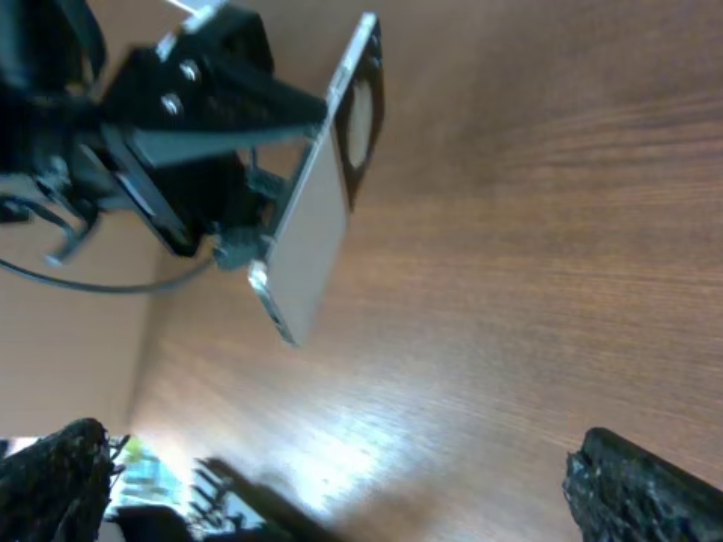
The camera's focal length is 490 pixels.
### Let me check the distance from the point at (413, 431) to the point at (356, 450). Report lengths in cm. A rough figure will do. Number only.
7

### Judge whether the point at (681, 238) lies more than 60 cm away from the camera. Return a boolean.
false

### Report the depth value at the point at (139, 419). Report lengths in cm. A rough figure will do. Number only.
84

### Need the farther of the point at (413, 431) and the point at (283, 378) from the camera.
point at (283, 378)

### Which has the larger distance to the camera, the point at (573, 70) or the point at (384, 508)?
point at (384, 508)

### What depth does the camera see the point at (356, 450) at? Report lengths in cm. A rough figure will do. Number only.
43

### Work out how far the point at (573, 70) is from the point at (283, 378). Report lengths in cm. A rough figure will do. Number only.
39

